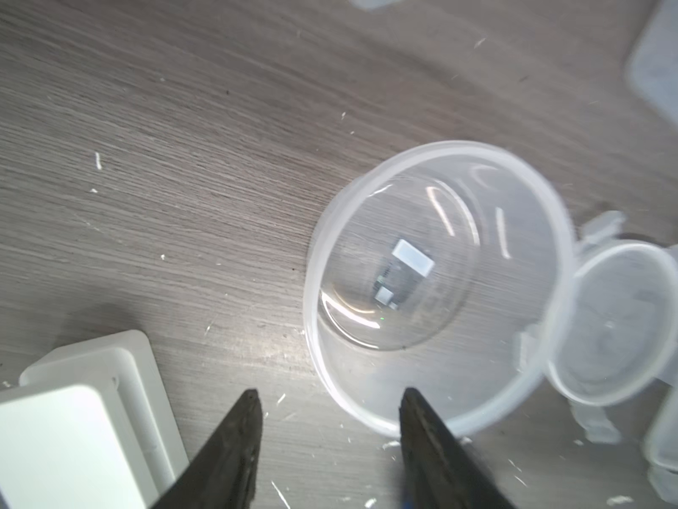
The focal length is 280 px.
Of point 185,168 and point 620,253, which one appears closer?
point 185,168

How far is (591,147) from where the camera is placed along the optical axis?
0.247m

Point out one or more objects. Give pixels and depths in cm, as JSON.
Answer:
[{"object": "round lunch box", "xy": [438, 286], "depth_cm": 24.2}]

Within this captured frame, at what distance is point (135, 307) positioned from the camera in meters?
0.191

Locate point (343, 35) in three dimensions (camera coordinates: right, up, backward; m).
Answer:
(0.003, 0.137, -0.186)

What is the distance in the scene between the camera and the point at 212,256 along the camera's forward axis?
0.643 feet

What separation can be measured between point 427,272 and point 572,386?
19.8 cm

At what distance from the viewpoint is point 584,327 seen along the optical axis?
0.933ft

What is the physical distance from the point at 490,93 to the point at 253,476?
0.261 metres

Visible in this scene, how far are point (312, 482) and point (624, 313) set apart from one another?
33.0 centimetres

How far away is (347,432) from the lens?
0.250 m

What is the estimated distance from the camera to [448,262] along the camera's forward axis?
0.239m

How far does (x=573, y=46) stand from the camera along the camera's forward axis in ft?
0.739

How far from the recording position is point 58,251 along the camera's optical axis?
0.173 m

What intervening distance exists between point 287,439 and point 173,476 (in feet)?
0.277

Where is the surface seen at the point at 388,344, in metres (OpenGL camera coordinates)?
(0.041, -0.070, -0.242)

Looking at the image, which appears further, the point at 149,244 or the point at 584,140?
the point at 584,140

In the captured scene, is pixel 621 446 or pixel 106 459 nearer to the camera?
pixel 106 459
